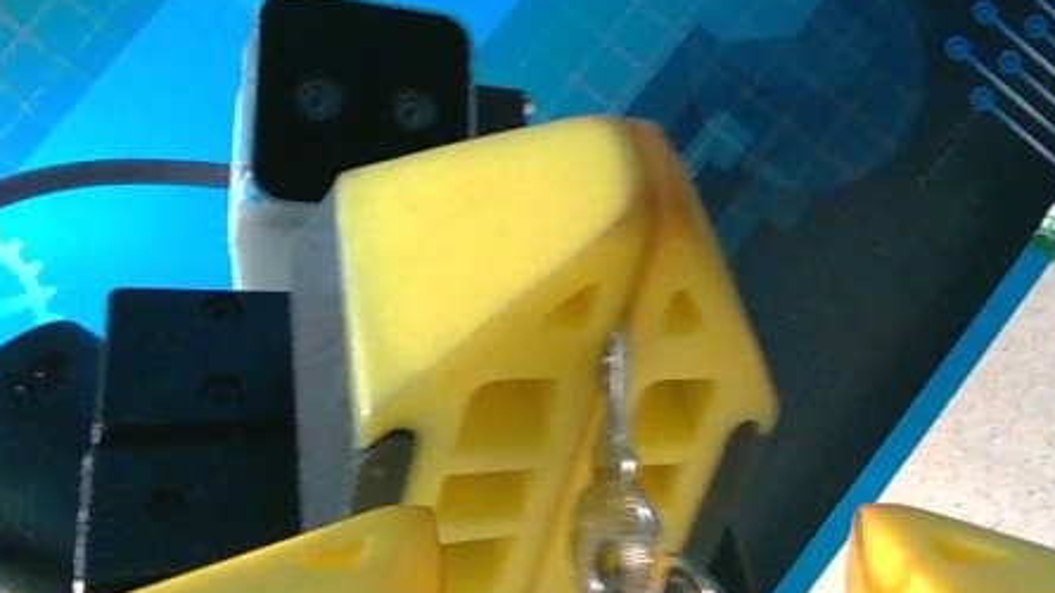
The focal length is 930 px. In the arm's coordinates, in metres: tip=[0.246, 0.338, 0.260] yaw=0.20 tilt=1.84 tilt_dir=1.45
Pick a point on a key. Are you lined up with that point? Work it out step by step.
Key: at (622, 496)
Spot straight below the gripper: (643, 553)
Offset right in the picture ≈ 0.000 m
Offset up in the picture ≈ 0.011 m
Picture right, in the arm's axes = (cos(yaw), sin(yaw)) = (cos(0.20), sin(0.20)) = (0.980, 0.199)
Picture up, in the arm's axes = (-sin(yaw), cos(yaw)) = (-0.199, 0.980)
Move = offset right * picture right + offset up * picture up = 0.000 * (0.980, 0.199) + 0.011 * (-0.199, 0.980) = (-0.002, 0.011) m
New position = tip + move = (0.246, 0.338) + (-0.002, 0.011) = (0.244, 0.349) m
Distance to move = sqrt((-0.002)^2 + 0.011^2) = 0.011 m
Lined up (within 0.02 m)? 0.011 < 0.02, so yes
